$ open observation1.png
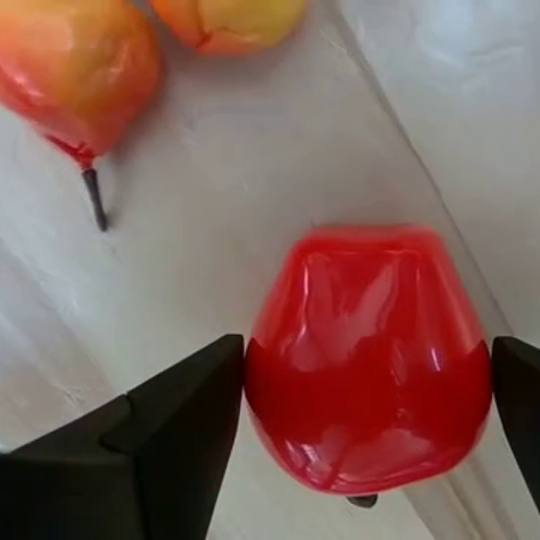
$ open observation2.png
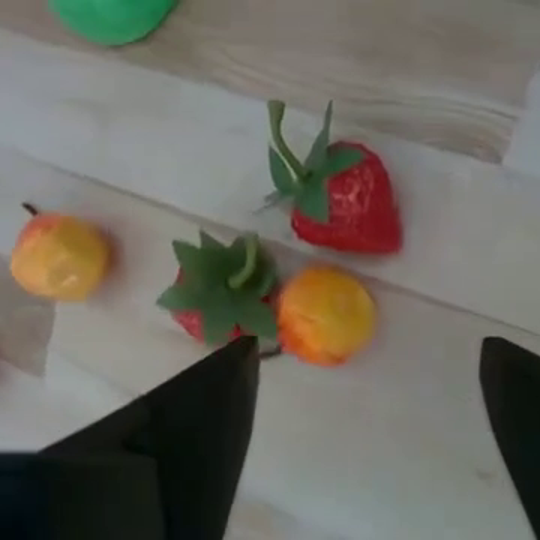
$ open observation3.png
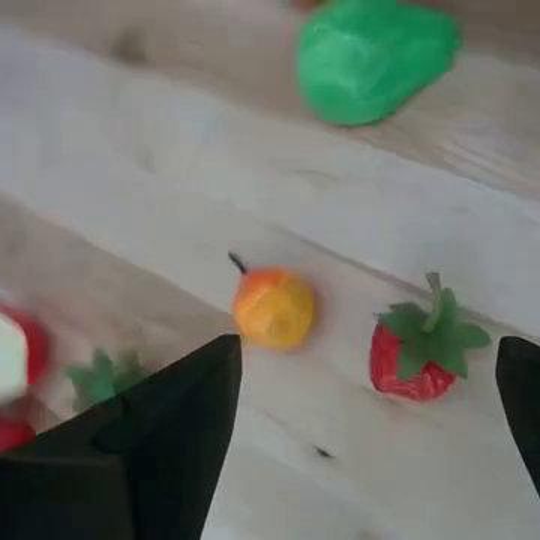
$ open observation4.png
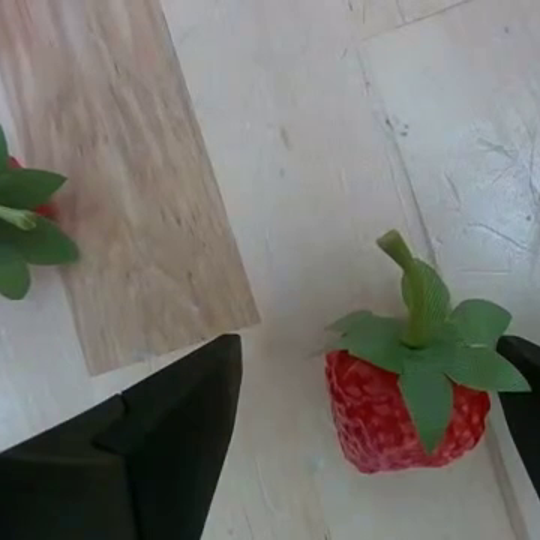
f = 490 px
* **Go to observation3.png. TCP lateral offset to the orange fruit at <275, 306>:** Left by 1.1 inches
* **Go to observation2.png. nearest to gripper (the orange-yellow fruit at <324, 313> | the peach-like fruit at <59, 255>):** The orange-yellow fruit
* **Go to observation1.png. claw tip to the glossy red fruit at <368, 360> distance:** 0.7 inches
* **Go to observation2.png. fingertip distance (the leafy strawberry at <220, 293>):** 2.2 inches
